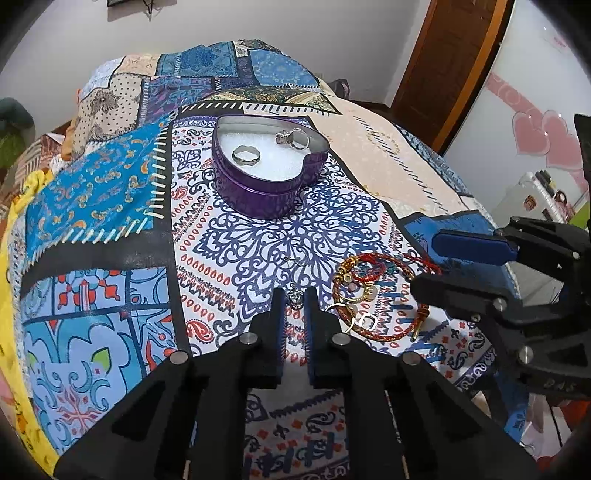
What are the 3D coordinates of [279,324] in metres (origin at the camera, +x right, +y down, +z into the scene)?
(-0.007, 0.036, 0.091)

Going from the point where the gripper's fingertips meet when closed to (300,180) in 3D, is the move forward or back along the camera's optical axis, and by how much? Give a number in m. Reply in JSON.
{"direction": "forward", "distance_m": 0.019}

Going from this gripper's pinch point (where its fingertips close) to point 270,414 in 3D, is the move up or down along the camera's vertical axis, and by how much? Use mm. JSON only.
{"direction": "down", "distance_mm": 52}

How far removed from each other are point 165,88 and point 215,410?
0.629 meters

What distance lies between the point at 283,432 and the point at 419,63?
228.6 centimetres

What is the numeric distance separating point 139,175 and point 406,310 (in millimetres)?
237

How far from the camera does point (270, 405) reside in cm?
9.0

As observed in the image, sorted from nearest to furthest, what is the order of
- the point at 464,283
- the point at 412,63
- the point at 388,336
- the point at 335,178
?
the point at 464,283 → the point at 388,336 → the point at 335,178 → the point at 412,63

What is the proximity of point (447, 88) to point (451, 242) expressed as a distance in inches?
74.35

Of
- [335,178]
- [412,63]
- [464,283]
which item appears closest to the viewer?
[464,283]

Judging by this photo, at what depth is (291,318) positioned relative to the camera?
0.397 feet

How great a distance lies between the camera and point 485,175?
76.1cm

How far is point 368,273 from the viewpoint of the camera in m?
0.142

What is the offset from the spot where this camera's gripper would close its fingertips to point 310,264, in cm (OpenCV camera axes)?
(0.9, -1.8, 1.2)

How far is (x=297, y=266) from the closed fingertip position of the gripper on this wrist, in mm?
20

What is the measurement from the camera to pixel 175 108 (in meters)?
0.336

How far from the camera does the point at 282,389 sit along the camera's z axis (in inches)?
3.80

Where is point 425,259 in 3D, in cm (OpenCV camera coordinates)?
(9.6, 1.6, 14.9)

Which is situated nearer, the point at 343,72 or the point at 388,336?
the point at 388,336

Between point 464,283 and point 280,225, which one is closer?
point 464,283

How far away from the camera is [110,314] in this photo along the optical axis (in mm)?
94

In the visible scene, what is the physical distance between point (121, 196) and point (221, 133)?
10.3 cm

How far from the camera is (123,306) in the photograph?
0.327ft

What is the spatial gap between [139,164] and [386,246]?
8.93 inches

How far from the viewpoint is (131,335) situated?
9.5cm

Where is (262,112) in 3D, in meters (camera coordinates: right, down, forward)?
(-0.042, -0.158, 0.254)

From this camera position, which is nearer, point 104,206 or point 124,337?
point 124,337
